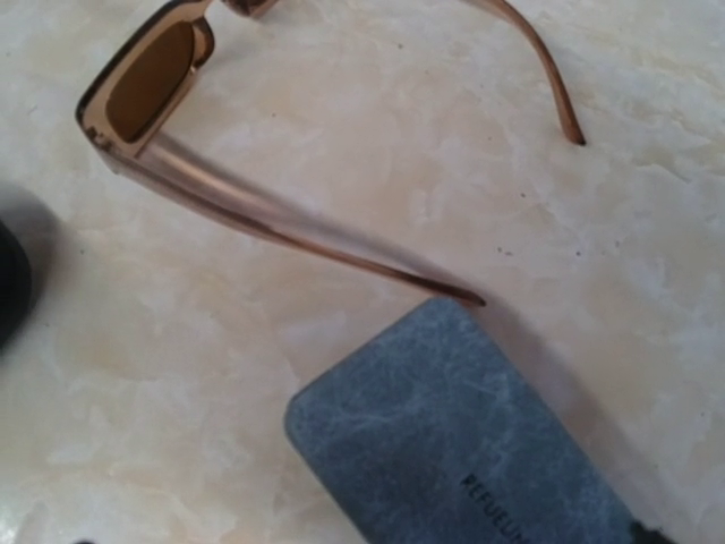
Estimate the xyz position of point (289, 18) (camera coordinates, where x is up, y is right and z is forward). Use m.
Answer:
(0.111, -0.030, 0.240)

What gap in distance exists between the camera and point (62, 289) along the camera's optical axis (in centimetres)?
20.0

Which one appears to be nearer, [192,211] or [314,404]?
[314,404]

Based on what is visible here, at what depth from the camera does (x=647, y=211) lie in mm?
223

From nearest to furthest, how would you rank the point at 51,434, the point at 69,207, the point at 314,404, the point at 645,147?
the point at 314,404 < the point at 51,434 < the point at 69,207 < the point at 645,147

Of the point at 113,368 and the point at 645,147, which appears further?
the point at 645,147

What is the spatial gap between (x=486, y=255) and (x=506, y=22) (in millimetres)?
115

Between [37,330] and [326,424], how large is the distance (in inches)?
4.57

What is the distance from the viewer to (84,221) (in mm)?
208

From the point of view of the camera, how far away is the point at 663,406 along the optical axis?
0.658 feet

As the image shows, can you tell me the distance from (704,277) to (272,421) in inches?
7.10

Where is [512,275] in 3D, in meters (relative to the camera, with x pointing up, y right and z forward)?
(-0.001, 0.058, 0.212)

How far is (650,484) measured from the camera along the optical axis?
7.56 inches

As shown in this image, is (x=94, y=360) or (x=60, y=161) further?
(x=60, y=161)

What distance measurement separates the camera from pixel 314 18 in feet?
0.79

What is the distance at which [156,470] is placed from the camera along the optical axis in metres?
0.18

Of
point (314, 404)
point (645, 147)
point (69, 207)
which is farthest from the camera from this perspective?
point (645, 147)

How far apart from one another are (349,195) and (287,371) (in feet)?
0.23

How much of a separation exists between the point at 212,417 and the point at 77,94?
146 mm

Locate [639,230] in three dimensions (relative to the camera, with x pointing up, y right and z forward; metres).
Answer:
(0.017, 0.115, 0.221)

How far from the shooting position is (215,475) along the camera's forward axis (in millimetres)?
185

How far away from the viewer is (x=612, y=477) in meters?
0.19

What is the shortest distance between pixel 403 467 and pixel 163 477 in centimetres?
8.4
